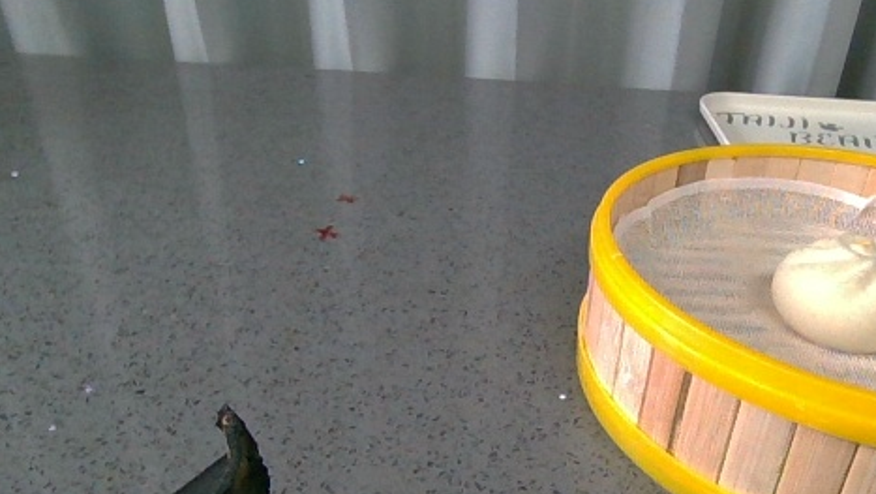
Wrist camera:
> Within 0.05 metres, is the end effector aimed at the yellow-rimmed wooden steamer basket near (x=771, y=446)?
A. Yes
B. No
B
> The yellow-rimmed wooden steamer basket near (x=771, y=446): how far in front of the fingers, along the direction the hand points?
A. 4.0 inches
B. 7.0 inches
A
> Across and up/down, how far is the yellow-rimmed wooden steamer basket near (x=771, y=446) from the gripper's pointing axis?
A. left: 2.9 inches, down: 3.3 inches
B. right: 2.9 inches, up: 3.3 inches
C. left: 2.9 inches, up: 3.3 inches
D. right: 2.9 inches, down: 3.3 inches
D
